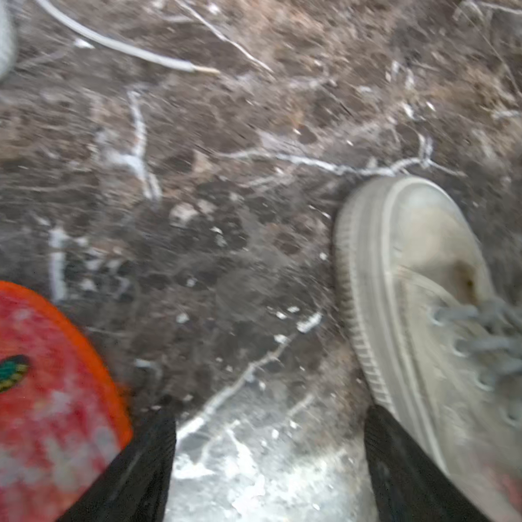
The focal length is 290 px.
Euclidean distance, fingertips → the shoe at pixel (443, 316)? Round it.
Around 11 centimetres.
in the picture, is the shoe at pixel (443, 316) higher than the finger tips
Yes.
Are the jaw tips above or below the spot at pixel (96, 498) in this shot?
Above.
